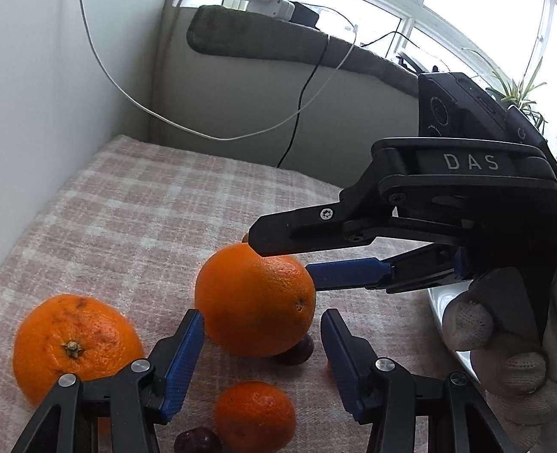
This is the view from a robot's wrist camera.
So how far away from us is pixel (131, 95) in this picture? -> 0.308 metres, roughly.
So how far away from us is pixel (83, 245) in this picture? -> 0.165 metres, roughly.
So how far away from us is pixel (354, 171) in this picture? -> 0.458 metres, roughly.
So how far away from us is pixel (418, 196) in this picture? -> 0.072 metres, roughly.
